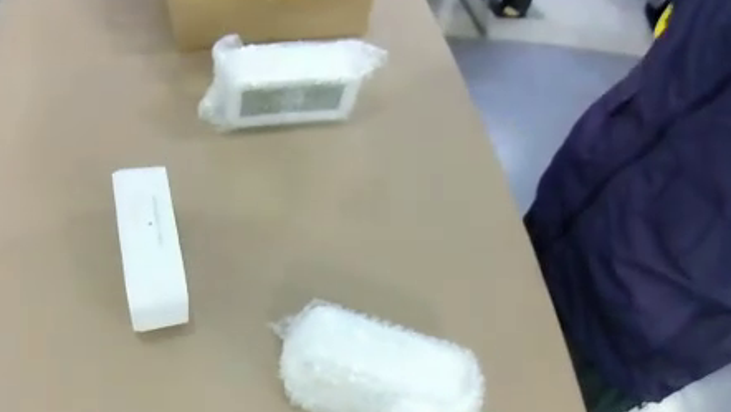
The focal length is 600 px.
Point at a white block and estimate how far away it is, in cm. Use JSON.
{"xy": [154, 268], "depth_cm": 46.4}
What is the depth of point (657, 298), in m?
0.56
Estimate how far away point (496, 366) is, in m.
0.53
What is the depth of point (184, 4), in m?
0.62
